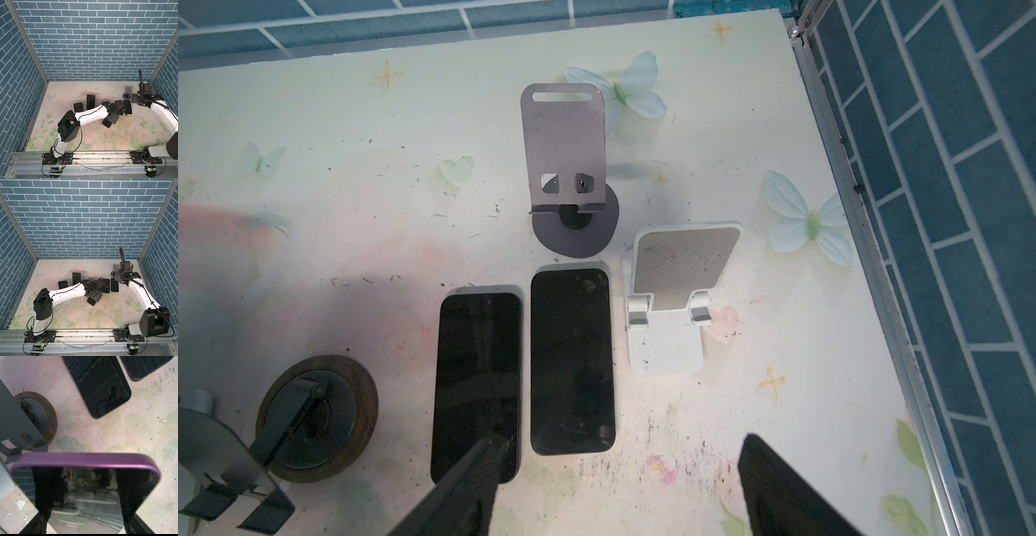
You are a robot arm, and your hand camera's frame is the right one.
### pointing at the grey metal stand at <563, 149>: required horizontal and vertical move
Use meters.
Left 0.037 metres, then up 0.068 metres

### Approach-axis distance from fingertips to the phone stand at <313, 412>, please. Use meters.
0.109 metres

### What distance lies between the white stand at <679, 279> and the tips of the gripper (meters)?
0.140 metres

